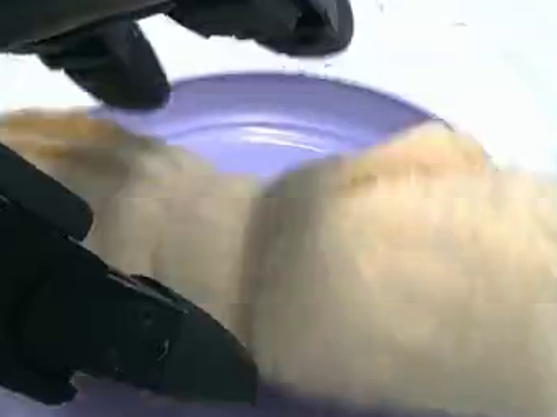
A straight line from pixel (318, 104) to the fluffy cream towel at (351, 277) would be 13 cm long.
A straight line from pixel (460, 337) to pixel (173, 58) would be 26 cm long.
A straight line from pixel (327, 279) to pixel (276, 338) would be 2 cm long.
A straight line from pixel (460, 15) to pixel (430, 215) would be 25 cm long.
